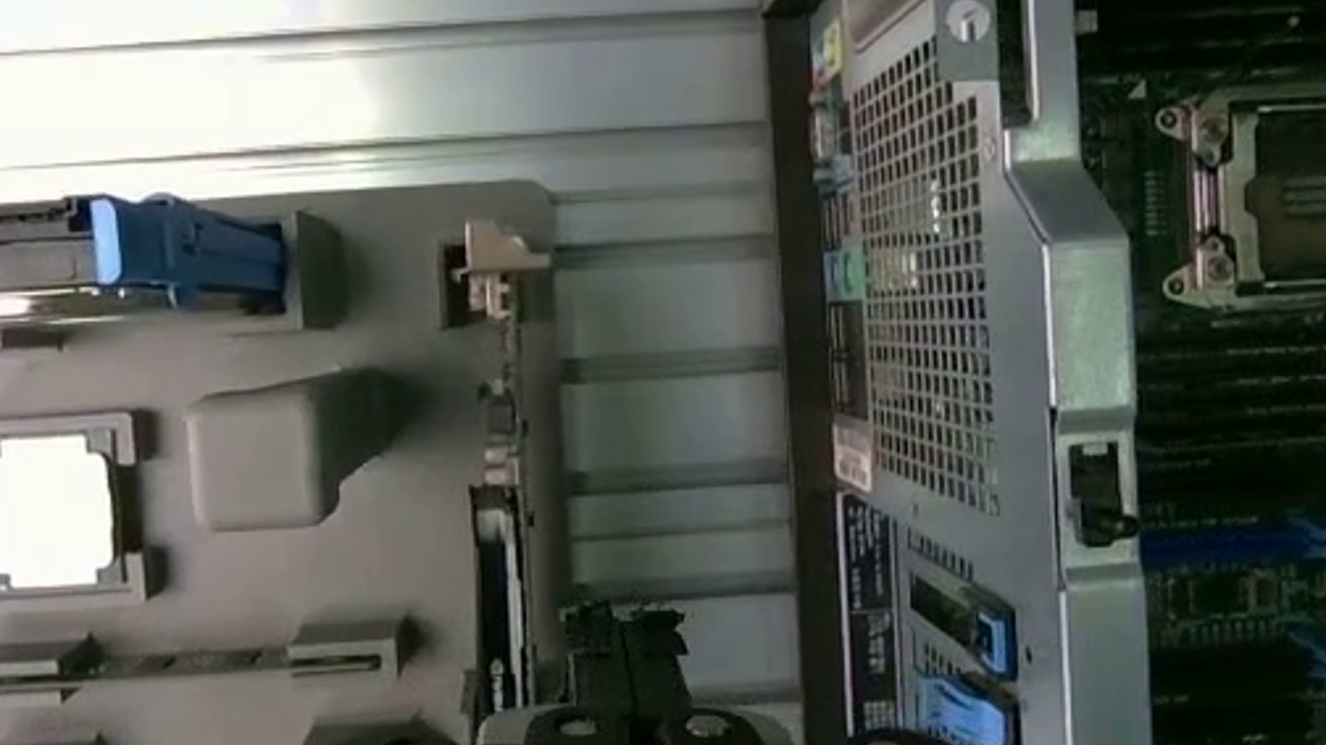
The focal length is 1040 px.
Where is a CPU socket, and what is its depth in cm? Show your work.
Location: (1298, 167)
Endpoints: (1279, 88), (1289, 306)
Apparent size = √((1289 − 1279)² + (306 − 88)²) = 218 px
Real size ≈ 7.3 cm
Distance = focal length × real size / apparent size = 1040 × 7.3 / 218 = 34.8 cm
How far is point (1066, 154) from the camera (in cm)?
21.2
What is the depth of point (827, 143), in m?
0.332
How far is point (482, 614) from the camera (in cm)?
28.7
